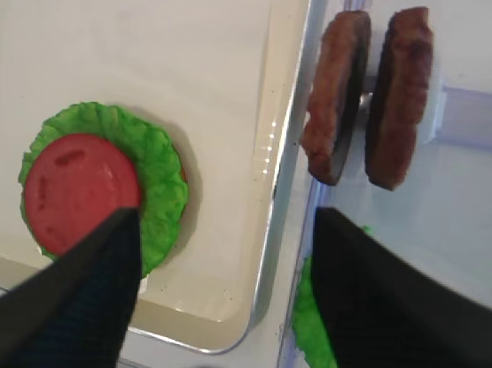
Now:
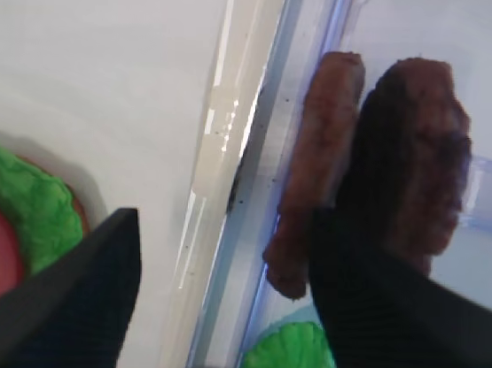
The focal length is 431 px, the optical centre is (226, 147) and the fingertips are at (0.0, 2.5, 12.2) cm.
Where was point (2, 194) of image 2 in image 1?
[124, 141]
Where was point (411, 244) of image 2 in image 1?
[398, 117]
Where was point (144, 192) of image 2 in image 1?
[222, 138]
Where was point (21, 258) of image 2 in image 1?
[139, 185]
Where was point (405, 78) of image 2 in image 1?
[394, 20]
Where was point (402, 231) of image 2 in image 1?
[391, 109]
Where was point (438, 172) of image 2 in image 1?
[410, 65]
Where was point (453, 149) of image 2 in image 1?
[418, 50]
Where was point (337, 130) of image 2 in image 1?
[340, 50]
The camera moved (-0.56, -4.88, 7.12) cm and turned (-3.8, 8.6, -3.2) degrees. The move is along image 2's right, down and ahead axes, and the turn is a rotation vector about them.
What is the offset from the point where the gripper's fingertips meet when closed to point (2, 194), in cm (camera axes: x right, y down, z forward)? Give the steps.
Same point in image 1: (124, 141)
Lens distortion: small
Corrected for the turn = (124, 141) rotated by (3.8, -8.6, 3.2) degrees = (53, 103)
Shift in y = 103 - 194 = -91 px
Pixels from centre = 103 - 147 = -44 px
Depth = (focal length * move down - pixels from centre * move ahead) / shift = (431 * (-4.88) - (-44) * 7.12) / (-91) = (-2103.28 - (-313.28)) / (-91) = -1790 / (-91) = 19.7 cm
Right of the camera = (x - centre x) * depth / focal length = (2 - 226) * 19.7 / 431 = -10.2 cm
Down from the camera = (y - centre y) * depth / focal length = (194 - 147) * 19.7 / 431 = 2.1 cm
Offset = (right, down, depth) - fingertips = (-10.2, 2.1, 19.7) - (0.0, 2.5, 12.2) = (-10.2, -0.4, 7.5) cm
Between the fingers? no
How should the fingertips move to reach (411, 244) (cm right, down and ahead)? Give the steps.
Same point in image 1: (398, 117)
Lens distortion: small
Corrected for the turn = (398, 117) rotated by (3.8, -8.6, 3.2) degrees = (330, 98)
Shift in y = 98 - 244 = -146 px
Pixels from centre = 98 - 147 = -49 px
Depth = (focal length * move down - pixels from centre * move ahead) / shift = (431 * (-4.88) - (-49) * 7.12) / (-146) = (-2103.28 - (-348.88)) / (-146) = -1754.4 / (-146) = 12.0 cm
Right of the camera = (x - centre x) * depth / focal length = (411 - 226) * 12.0 / 431 = 5.2 cm
Down from the camera = (y - centre y) * depth / focal length = (244 - 147) * 12.0 / 431 = 2.7 cm
Offset = (right, down, depth) - fingertips = (5.2, 2.7, 12.0) - (0.0, 2.5, 12.2) = (5.2, 0.2, -0.2) cm
Between the fingers? no
